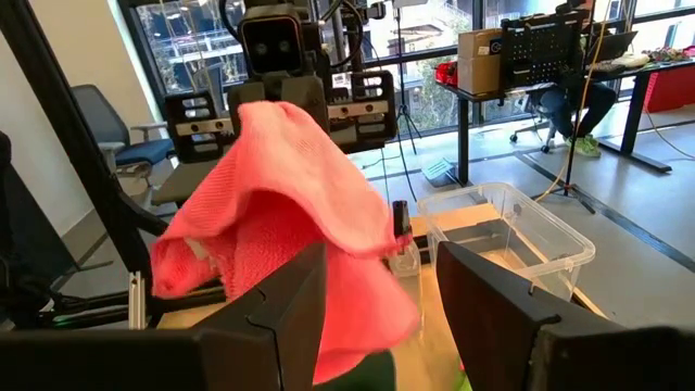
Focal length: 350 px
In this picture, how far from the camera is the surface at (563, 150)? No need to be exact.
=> The depth is 308cm.
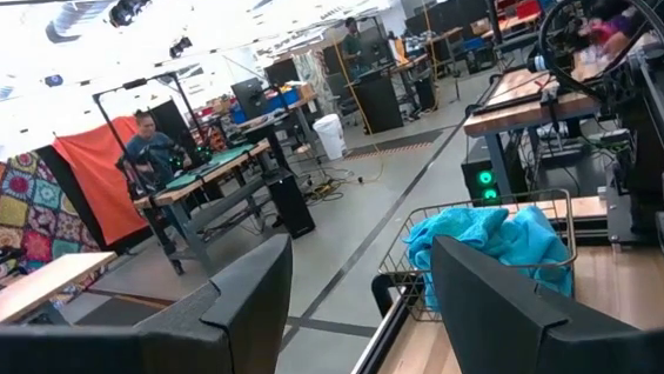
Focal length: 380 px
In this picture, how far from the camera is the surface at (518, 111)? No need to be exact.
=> The depth is 165cm.
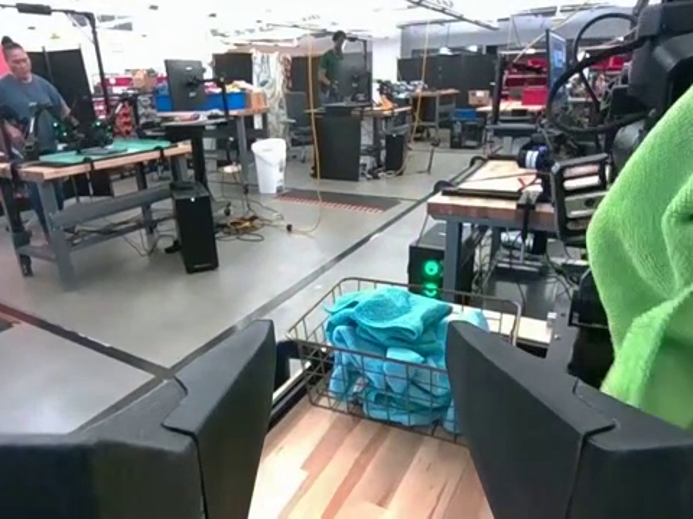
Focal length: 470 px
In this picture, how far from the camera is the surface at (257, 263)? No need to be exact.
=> The depth is 365cm.
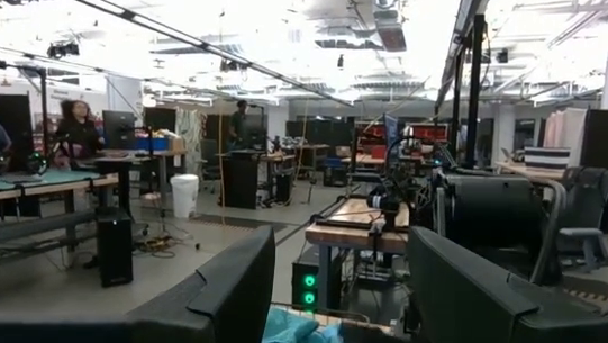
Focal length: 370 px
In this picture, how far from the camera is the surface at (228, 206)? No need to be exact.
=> The depth is 603cm.
